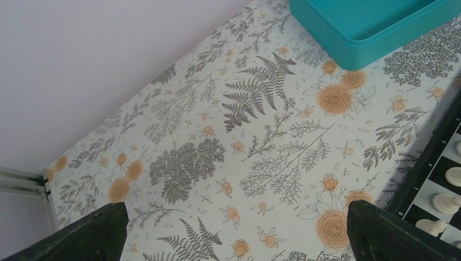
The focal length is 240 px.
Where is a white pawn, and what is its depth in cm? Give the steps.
Location: (447, 203)
Endpoints: (445, 213), (447, 195)
Size in the image = √((447 - 445)² + (213 - 195)²) = 18 px
Real size ≈ 1.8 cm
Distance = focal length · real size / size in the image = 240 · 1.8 / 18 = 24.0 cm
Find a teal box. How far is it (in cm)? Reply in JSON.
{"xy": [359, 29], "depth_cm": 36.3}
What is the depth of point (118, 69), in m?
0.420
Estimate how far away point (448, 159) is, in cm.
25.1
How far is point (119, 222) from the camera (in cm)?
9.0
